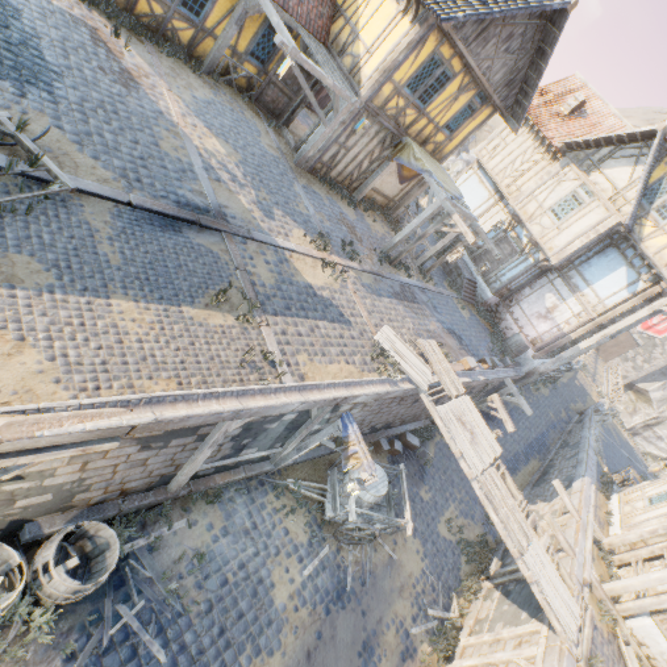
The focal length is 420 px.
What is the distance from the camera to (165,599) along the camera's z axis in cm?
759

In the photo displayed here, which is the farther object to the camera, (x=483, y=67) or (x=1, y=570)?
(x=483, y=67)

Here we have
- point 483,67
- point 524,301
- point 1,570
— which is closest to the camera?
point 1,570

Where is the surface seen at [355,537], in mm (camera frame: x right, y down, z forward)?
(587, 5304, 10758)

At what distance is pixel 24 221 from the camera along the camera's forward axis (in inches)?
244

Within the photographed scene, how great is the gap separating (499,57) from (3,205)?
14.6 metres

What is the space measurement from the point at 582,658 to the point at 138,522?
34.2ft

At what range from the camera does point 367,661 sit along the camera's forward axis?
9.66 meters

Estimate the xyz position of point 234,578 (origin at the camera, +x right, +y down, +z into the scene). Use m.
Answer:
(-2.05, 5.11, 8.66)

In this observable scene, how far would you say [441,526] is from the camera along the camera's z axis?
14578 millimetres

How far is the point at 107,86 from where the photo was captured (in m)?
9.53

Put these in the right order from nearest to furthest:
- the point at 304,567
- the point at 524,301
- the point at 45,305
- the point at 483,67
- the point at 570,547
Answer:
the point at 45,305
the point at 304,567
the point at 570,547
the point at 483,67
the point at 524,301

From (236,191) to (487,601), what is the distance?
14.5m

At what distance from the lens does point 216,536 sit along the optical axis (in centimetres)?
890

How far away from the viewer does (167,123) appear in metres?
10.4

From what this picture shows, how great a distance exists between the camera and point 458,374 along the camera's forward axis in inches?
568

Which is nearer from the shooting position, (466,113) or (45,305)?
(45,305)

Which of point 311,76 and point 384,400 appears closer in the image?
point 384,400

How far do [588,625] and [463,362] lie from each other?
808cm

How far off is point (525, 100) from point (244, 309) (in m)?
13.9

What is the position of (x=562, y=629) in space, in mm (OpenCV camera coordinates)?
(5468, 7078, 9736)

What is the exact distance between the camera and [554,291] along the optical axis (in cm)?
2009

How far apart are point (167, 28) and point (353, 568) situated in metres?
16.0
